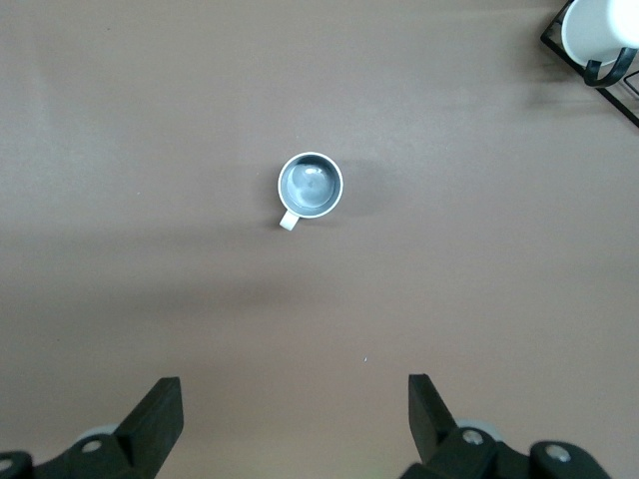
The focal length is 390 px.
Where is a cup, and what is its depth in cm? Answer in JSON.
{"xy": [312, 182], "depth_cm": 57.6}
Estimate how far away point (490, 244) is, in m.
0.610
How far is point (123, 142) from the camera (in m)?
0.577
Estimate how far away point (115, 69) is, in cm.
56.0
